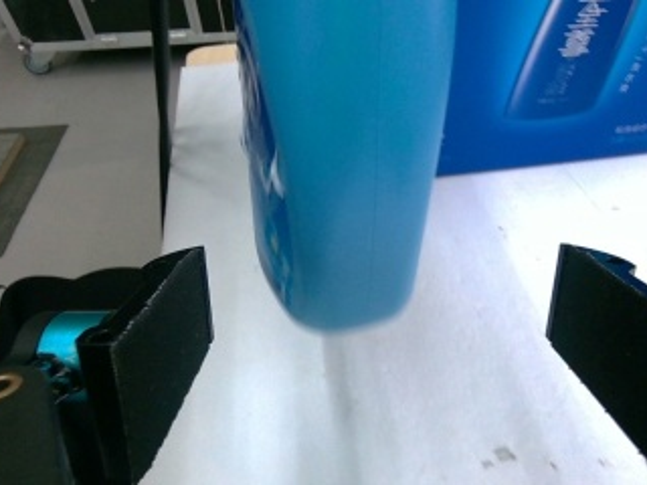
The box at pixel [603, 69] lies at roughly 27 cm from the camera.
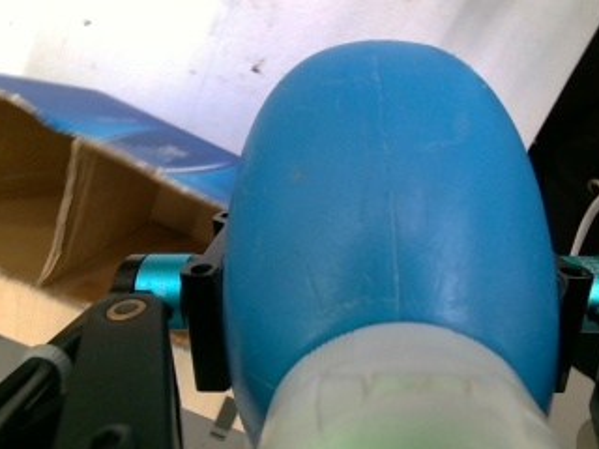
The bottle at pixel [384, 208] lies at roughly 7 cm from the camera.
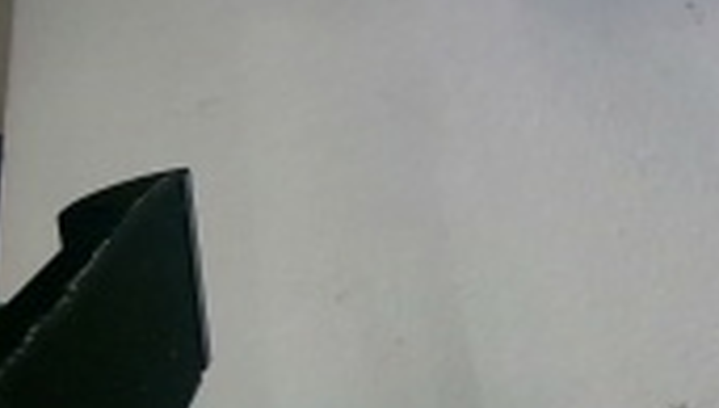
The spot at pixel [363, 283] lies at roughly 24 cm from the camera.
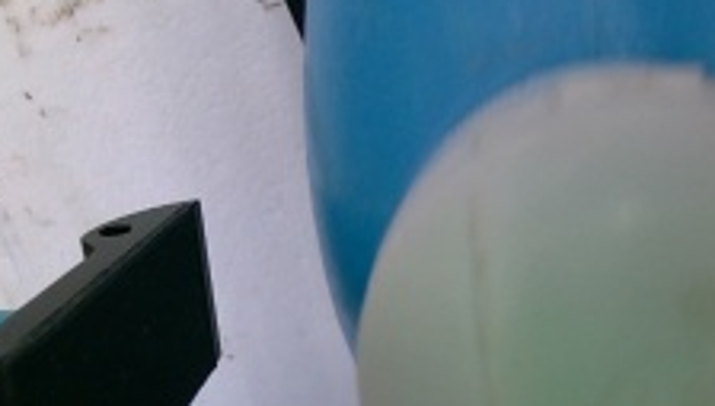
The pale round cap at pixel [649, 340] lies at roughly 6 cm from the camera.
